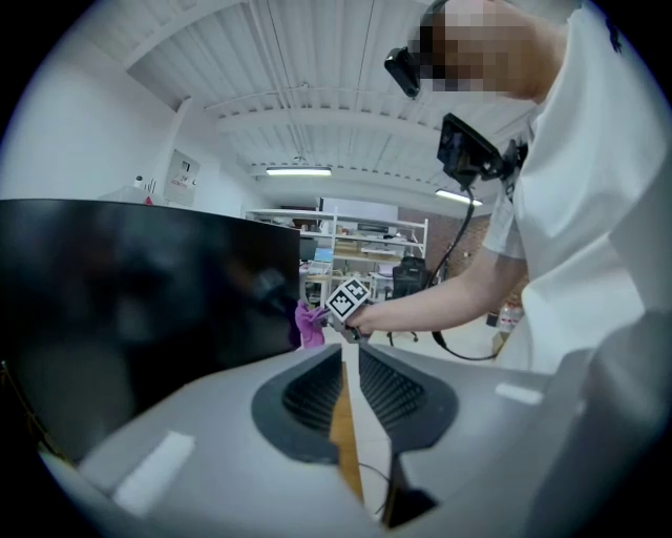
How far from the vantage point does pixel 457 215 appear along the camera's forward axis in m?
3.301

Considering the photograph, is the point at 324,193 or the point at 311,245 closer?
the point at 311,245

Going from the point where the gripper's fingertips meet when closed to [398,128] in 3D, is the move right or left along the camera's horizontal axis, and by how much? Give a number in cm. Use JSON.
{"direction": "right", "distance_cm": 64.3}

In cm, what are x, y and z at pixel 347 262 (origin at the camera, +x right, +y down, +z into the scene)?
(14.8, -10.9, 329.7)

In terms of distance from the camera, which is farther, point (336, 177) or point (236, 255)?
point (336, 177)

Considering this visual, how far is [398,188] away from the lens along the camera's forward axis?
10.172 ft

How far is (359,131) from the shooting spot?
5.614 ft

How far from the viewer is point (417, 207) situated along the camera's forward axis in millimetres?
3309

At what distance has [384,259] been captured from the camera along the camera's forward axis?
2.829m

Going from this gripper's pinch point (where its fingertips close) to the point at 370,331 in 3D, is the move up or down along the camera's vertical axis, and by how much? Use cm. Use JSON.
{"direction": "down", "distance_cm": 10.8}

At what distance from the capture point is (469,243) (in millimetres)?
3349

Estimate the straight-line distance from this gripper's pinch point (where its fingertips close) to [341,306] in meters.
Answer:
0.271

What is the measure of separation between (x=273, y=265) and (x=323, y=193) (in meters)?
3.261

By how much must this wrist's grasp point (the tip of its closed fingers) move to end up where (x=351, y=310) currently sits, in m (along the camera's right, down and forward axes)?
(0.019, 0.049, 0.257)

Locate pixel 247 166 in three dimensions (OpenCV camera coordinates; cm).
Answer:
(-182.6, -199.1, 256.6)

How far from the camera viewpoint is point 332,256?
93.92 inches

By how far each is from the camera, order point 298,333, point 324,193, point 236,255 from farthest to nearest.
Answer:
point 324,193 → point 298,333 → point 236,255

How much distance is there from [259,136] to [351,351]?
310.6cm

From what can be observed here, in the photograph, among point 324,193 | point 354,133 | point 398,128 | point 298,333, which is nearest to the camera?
point 298,333

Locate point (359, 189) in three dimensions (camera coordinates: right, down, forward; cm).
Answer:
(40.9, -162.3, 310.8)

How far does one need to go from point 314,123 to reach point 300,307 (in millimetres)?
1971

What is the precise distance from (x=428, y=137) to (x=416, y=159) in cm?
78.7

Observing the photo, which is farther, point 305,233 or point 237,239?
point 305,233

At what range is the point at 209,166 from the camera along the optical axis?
1.499 metres

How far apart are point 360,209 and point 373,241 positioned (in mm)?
1899

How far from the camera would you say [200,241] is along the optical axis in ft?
0.639

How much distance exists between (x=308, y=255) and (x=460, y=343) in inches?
100.41
